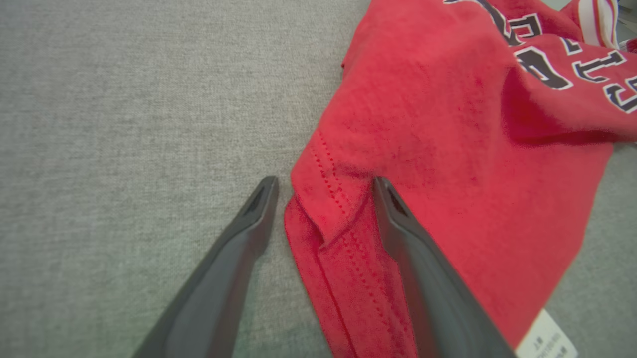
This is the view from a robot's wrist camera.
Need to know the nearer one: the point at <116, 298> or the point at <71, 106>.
The point at <116, 298> sits closer.
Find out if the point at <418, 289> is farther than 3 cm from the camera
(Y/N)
Y
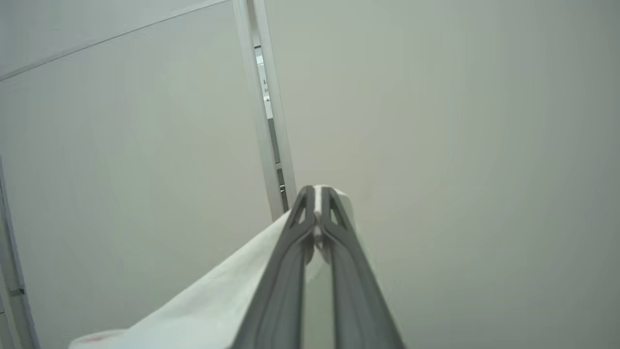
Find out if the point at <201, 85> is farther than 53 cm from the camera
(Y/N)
N
